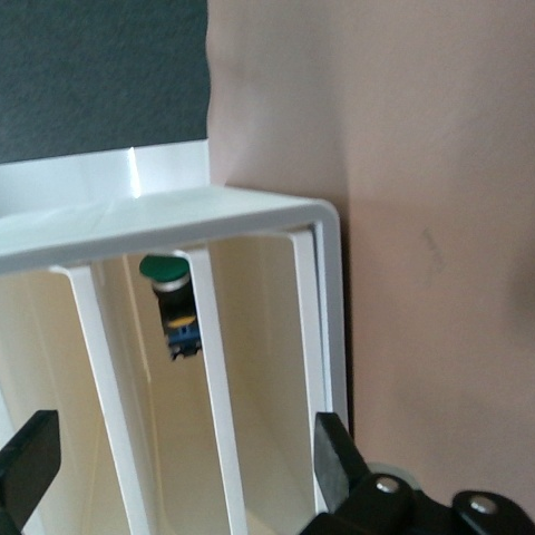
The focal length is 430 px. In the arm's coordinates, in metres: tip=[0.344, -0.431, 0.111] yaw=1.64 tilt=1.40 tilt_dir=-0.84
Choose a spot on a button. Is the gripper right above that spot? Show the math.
Button: pixel (169, 301)
Where the gripper would land: (458, 374)
Offset right in the picture ≈ -0.130 m
Offset up in the picture ≈ -0.060 m, ignoring height (the point only appears above the landing spot because of the viewpoint)
Picture right, in the arm's axes = (cos(yaw), sin(yaw)) = (cos(1.64), sin(1.64)) = (-0.069, 0.998)
Picture up, in the arm's axes = (-sin(yaw), cos(yaw)) = (-0.998, -0.069)
Move = offset right * picture right + offset up * picture up = -0.130 * (-0.069, 0.998) + (-0.060) * (-0.998, -0.069) = (0.069, -0.126) m
New position = tip + move = (0.344, -0.431) + (0.069, -0.126) = (0.413, -0.557) m
Distance to move = sqrt(0.069^2 + (-0.126)^2) = 0.144 m
Lined up (within 0.02 m)? 0.144 >= 0.02, so no
